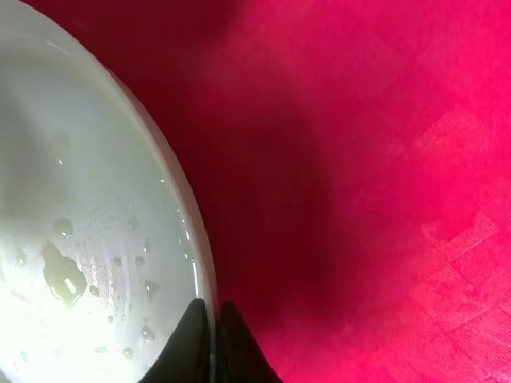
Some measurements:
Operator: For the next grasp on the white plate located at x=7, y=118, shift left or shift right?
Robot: left
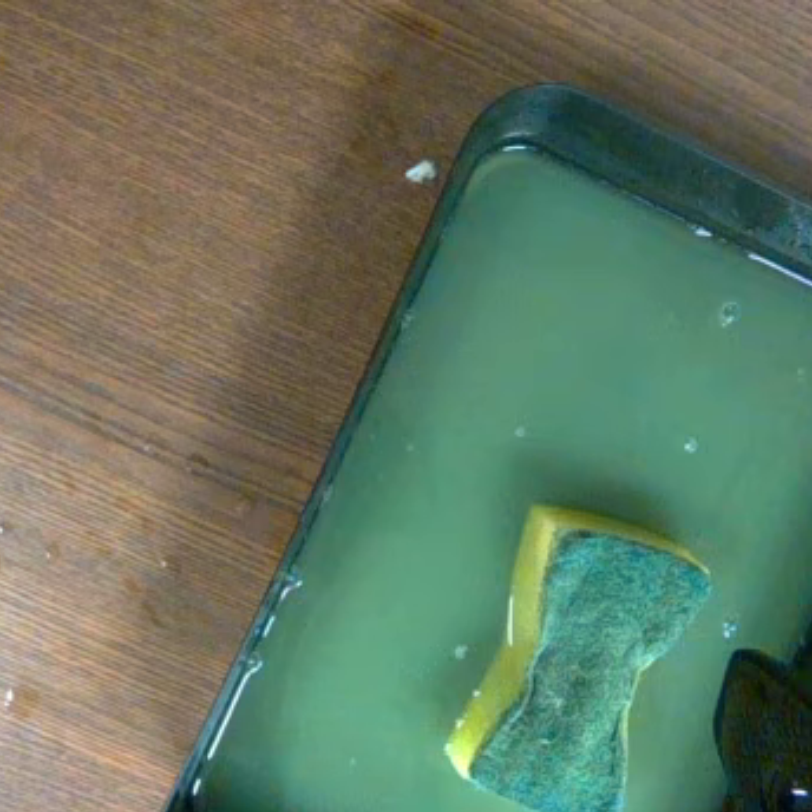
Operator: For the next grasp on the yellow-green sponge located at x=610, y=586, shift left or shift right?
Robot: right
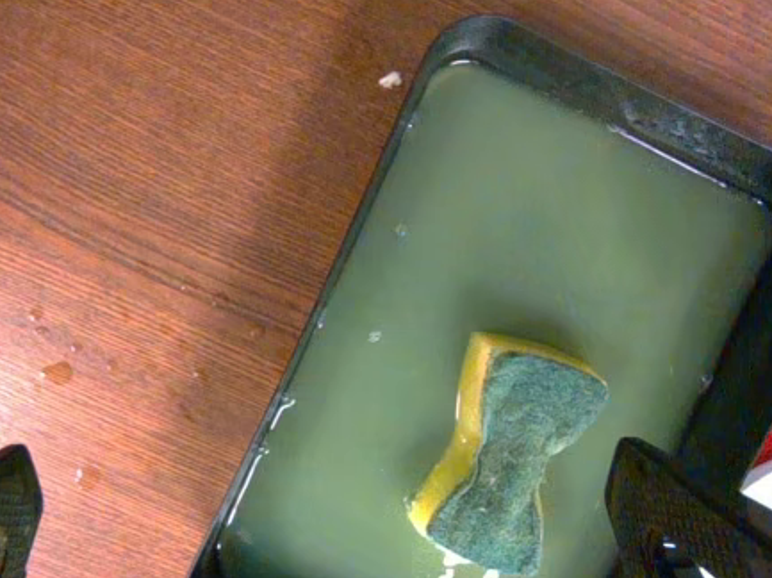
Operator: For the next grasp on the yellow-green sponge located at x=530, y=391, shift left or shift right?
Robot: right
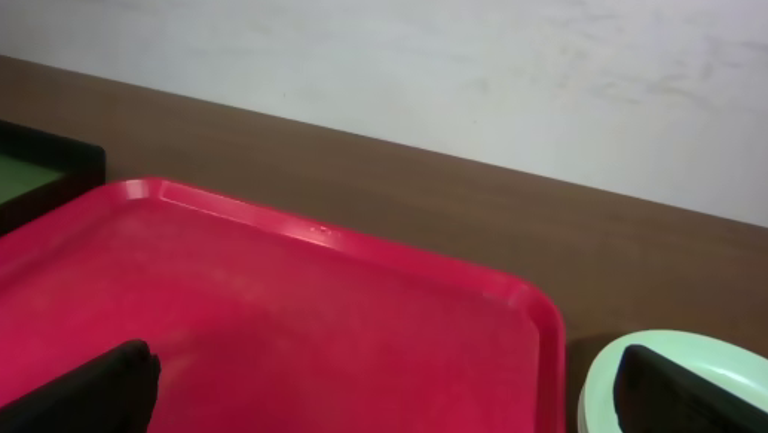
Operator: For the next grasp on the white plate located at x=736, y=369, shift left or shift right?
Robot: right
